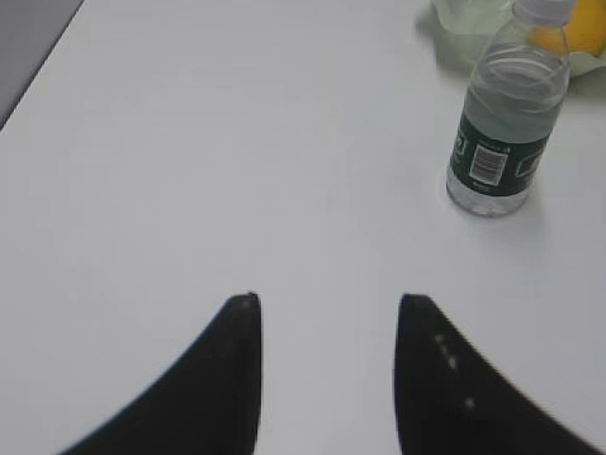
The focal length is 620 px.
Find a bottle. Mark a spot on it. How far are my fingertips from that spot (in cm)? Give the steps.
Where the fingertips would meet: at (325, 338), depth ≈ 12.0 cm
Bottle: at (520, 79), depth ≈ 37.2 cm
Ahead = object depth - fingertip depth = 37.2 - 12.0 = 25.2 cm
Right of the fingertips ≈ 12.1 cm
Down from the fingertips ≈ -8.8 cm
Straight-line distance = √(ahead² + right² + down²) = √(25.2² + 12.1² + (-8.8)²) = 29.3 cm
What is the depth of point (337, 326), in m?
0.391
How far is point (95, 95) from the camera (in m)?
0.539
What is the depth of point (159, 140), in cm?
50.3
